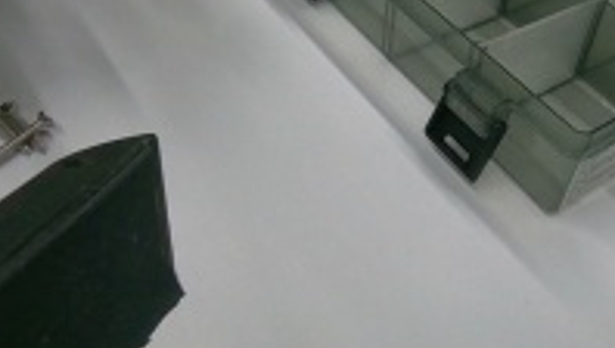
1. Is the spot at [296, 293] more in the foreground than the spot at [63, 48]? Return JSON.
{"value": true}
2. Distance of the spot at [116, 247] from the lens in inches? Return JSON.
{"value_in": 3.1}
3. If you stretched a string from the spot at [296, 293] straight to the spot at [132, 82], how long would it be in inches? Return JSON.
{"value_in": 4.3}
4. The spot at [277, 60] — depth in inches? Return JSON.
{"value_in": 10.8}
5. How far away does the spot at [604, 256] sit from the point where this was shot in inches? Return JSON.
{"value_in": 8.2}
6. Give me the range from the camera to the spot at [470, 237]. (in inches) Return JSON.
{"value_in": 8.5}
7. Please report the distance between the lens and the spot at [132, 82]. (in inches) Return JSON.
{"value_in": 10.5}
